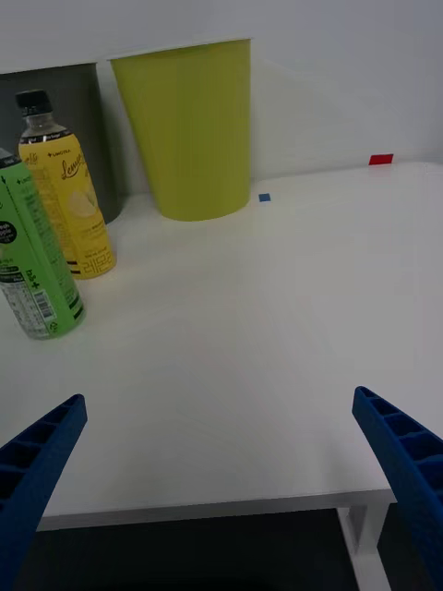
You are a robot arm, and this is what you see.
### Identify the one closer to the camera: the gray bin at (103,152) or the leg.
the gray bin

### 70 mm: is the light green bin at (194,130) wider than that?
yes

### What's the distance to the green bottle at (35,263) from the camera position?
316 mm

